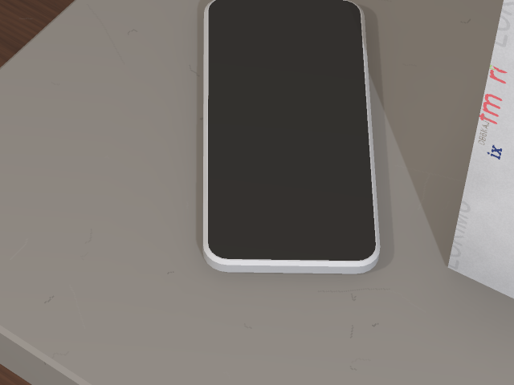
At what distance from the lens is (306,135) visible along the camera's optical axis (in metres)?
0.828

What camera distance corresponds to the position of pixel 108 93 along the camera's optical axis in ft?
2.786

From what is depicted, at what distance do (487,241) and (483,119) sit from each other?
6.9 cm

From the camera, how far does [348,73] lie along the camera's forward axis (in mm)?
852

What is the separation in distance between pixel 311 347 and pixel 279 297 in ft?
0.089

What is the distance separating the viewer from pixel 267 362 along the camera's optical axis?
764 millimetres

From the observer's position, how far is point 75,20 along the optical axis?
876 mm

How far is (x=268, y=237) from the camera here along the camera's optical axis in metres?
0.793

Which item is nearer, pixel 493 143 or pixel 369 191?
pixel 493 143

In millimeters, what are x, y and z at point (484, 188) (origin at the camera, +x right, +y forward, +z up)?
(90, 747, 1)

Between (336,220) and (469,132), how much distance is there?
8.5cm

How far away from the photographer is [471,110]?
0.852 meters

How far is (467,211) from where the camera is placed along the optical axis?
2.501 feet

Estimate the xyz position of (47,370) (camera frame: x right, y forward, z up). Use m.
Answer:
(-0.084, 0.766, -0.072)

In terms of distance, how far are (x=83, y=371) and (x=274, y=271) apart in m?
0.091

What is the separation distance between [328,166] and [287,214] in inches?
1.28

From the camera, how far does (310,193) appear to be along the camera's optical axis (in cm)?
80.8

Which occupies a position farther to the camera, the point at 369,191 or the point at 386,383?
the point at 369,191

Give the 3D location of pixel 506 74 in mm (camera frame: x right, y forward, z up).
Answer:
(91, 694, 43)

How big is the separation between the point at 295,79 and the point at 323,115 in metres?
0.024
